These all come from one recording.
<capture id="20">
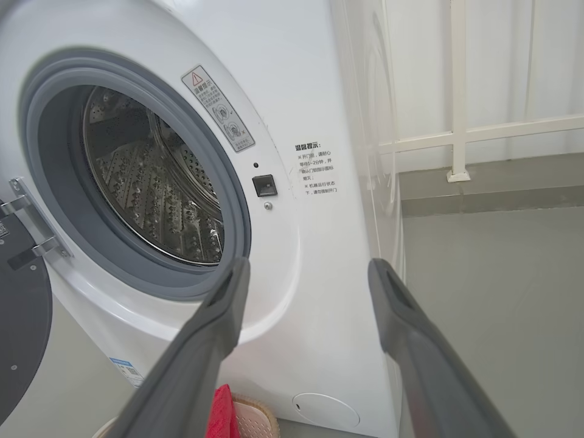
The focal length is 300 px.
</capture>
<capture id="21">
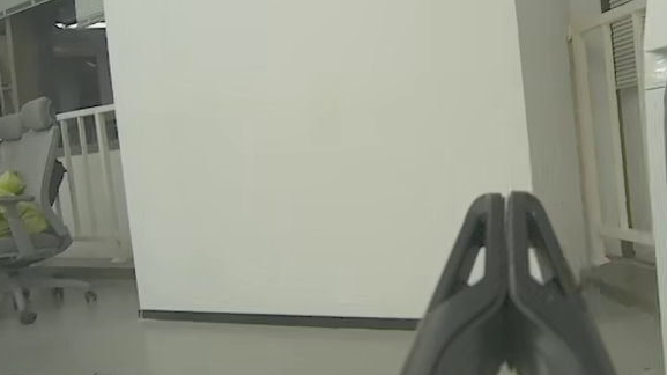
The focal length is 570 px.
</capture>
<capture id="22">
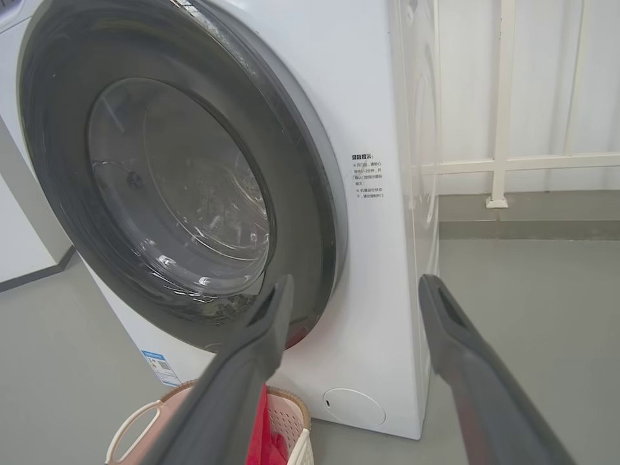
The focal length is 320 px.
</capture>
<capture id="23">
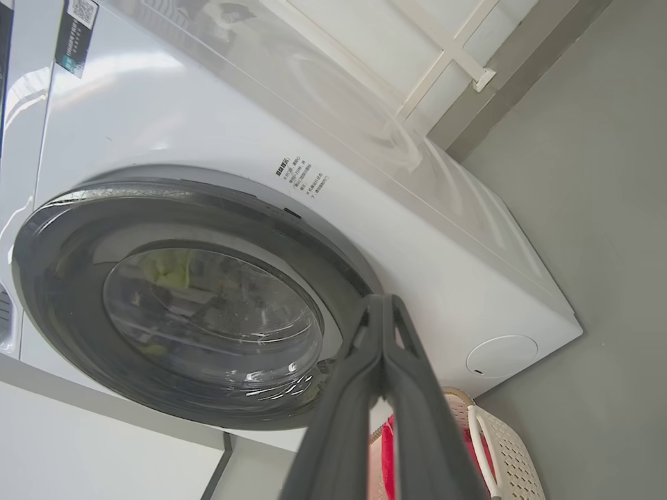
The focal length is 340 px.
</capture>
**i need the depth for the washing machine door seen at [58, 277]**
40.0 cm.

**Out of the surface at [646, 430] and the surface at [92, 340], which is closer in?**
The surface at [646, 430].

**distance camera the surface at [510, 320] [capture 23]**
42.2 cm.

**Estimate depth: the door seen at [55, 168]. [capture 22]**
45.8 cm.

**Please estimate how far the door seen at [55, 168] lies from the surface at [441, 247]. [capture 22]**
98.3 cm.

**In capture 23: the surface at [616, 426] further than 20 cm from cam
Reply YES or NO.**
YES.

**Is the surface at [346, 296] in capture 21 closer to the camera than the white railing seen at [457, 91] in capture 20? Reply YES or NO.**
NO.

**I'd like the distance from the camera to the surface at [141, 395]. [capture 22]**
73.1 cm.

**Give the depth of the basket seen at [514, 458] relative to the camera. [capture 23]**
38.4 cm.

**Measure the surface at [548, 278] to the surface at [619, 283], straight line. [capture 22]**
15.9 cm.

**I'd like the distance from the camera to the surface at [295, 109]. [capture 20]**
22.8 cm.

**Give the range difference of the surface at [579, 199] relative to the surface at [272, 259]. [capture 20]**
51.2 cm.

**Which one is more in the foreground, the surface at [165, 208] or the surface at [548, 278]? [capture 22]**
The surface at [165, 208].

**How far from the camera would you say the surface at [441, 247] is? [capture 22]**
103.1 cm.

